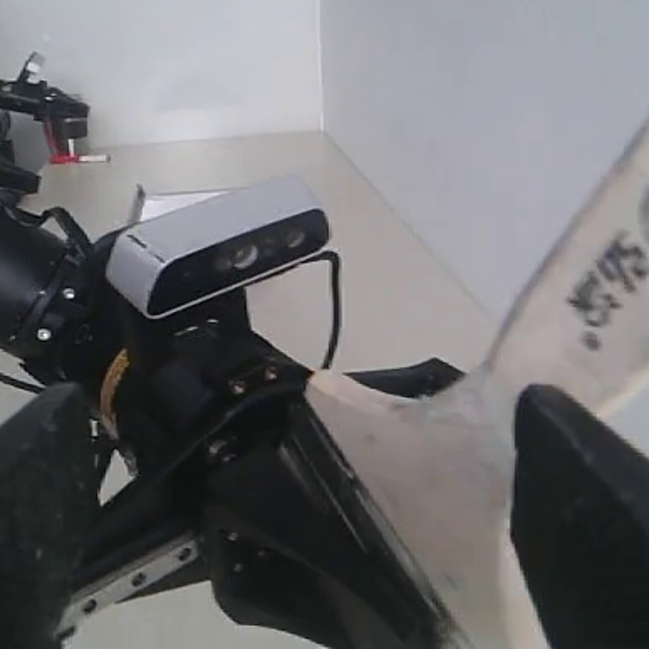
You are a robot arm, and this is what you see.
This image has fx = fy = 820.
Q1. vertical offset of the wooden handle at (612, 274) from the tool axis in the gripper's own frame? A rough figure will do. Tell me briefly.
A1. Offset is 18 millimetres up.

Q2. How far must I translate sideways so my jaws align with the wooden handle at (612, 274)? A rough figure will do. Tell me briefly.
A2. 49 millimetres right or so.

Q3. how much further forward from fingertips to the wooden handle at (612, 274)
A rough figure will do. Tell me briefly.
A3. Estimated 16 millimetres.

